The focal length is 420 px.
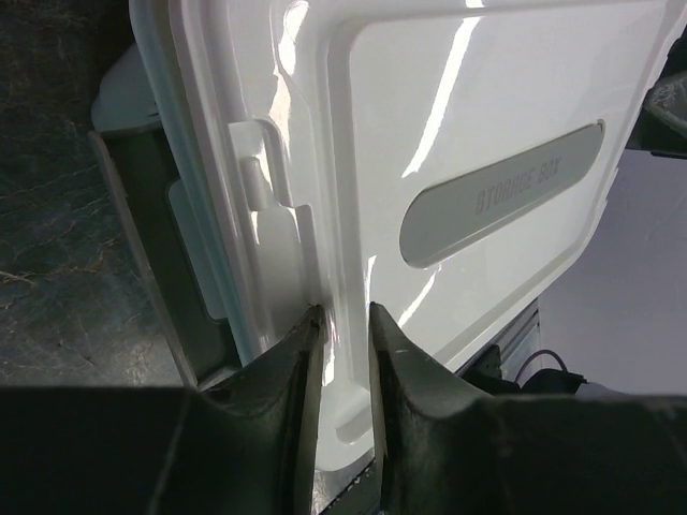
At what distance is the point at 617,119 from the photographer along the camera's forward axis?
11.49 inches

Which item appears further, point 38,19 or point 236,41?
point 38,19

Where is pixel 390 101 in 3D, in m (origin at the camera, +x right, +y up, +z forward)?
(0.015, 0.060, 0.159)

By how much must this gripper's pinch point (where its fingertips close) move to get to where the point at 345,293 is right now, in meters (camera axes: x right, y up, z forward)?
(0.000, 0.006, 0.018)

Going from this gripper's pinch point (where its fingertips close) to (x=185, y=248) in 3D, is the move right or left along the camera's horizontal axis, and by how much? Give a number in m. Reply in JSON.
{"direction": "left", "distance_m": 0.063}

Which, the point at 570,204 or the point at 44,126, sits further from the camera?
the point at 570,204

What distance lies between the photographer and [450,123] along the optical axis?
183 millimetres

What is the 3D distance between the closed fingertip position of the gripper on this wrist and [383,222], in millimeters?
44

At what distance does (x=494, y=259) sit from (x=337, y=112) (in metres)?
0.140

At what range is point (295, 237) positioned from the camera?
14.5 centimetres

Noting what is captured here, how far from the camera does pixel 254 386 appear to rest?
7.7cm

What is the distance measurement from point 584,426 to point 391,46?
0.150 metres

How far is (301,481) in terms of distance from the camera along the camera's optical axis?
0.243ft

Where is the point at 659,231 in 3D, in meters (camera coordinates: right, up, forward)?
(0.493, 0.044, 0.662)

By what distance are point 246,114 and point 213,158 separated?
0.016 m

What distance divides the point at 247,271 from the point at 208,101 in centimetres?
5.3

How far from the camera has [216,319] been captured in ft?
0.579

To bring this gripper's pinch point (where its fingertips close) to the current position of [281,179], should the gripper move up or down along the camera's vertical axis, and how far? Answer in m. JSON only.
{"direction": "up", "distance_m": 0.045}

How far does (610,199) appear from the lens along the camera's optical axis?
69.2cm

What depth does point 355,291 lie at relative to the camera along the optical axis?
0.170 m

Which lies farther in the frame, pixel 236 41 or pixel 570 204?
pixel 570 204

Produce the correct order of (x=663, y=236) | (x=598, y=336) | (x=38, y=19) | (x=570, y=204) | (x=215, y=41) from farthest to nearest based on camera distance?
(x=598, y=336) > (x=663, y=236) > (x=570, y=204) > (x=38, y=19) > (x=215, y=41)

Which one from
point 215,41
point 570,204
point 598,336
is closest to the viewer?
point 215,41

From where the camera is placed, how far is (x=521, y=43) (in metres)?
0.199

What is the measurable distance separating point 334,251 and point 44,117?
0.188m

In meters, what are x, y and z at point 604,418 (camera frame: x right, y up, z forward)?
(0.020, -0.013, 0.033)

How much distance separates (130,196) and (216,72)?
0.210 feet
